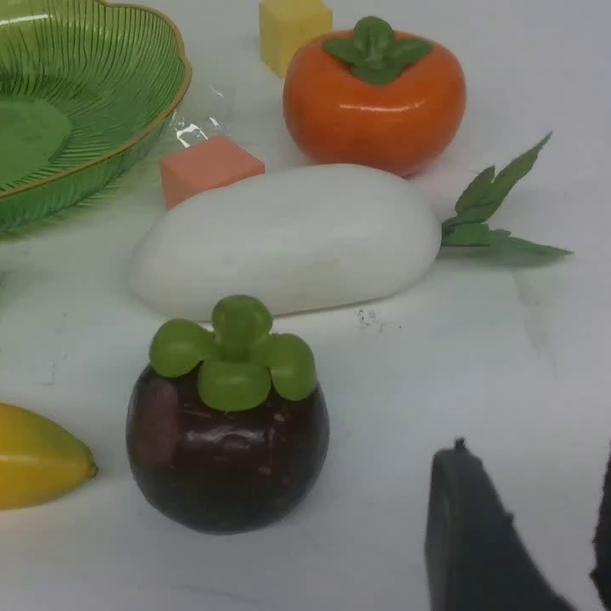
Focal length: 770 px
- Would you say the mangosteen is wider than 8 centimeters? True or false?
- False
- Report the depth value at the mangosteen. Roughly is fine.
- 22 centimeters
